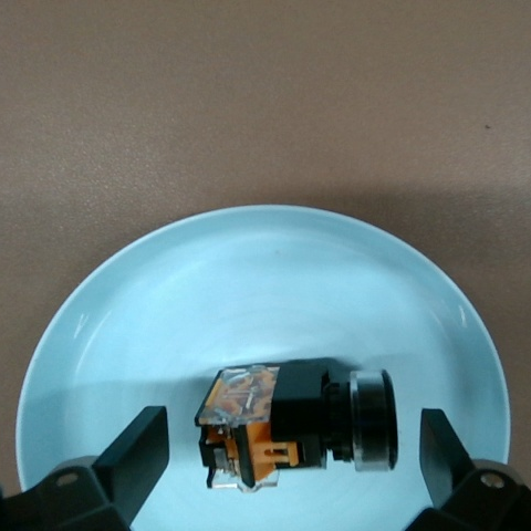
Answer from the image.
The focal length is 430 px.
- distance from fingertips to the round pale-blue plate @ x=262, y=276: 2.4 inches
